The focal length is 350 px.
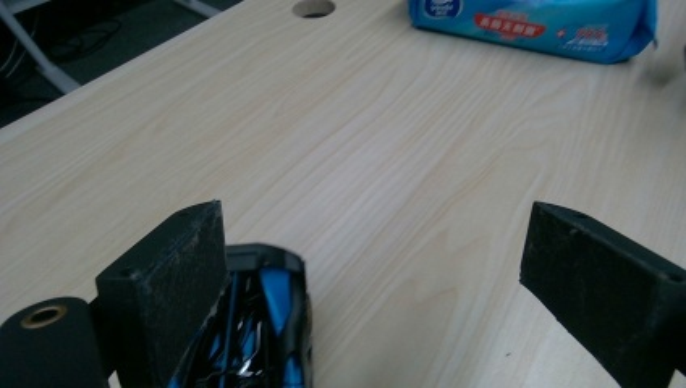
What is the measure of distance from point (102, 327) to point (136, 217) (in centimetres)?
19.9

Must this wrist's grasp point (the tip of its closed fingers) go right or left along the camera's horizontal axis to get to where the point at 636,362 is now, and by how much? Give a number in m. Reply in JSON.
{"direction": "right", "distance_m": 0.046}

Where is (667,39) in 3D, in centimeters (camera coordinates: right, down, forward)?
(30.4, -14.5, 32.8)

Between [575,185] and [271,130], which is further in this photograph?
[271,130]

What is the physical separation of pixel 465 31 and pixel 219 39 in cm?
24.9

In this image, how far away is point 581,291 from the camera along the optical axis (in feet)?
0.257

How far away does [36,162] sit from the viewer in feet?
0.886

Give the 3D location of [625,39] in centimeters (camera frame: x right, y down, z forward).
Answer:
(23.7, -13.0, 29.3)

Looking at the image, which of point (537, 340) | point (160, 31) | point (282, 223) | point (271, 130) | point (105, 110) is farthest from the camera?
point (160, 31)

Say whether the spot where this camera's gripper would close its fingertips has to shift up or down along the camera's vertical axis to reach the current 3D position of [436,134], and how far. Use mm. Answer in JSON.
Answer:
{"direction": "up", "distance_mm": 53}

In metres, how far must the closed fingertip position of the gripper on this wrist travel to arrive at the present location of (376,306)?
0.095

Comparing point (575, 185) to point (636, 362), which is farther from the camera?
point (575, 185)

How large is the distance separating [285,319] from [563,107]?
0.884 feet

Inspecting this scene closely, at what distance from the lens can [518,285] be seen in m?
0.194

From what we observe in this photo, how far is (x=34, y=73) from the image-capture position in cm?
153.6

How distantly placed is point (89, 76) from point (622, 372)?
1895mm

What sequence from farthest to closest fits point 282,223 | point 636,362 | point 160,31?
point 160,31, point 282,223, point 636,362

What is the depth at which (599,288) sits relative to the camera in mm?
73

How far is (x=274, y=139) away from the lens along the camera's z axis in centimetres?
27.2

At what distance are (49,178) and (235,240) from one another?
6.34 inches

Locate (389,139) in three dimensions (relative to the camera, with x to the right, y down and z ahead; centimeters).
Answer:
(3.5, -4.1, 26.6)

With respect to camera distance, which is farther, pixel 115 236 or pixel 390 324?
pixel 115 236

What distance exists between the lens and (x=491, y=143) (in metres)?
0.259

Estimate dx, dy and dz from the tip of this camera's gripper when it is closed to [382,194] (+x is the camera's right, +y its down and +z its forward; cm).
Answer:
(1.7, -0.7, 12.2)

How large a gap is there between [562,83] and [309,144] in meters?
0.223

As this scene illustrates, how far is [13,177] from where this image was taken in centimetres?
26.2

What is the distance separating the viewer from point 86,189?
250 millimetres
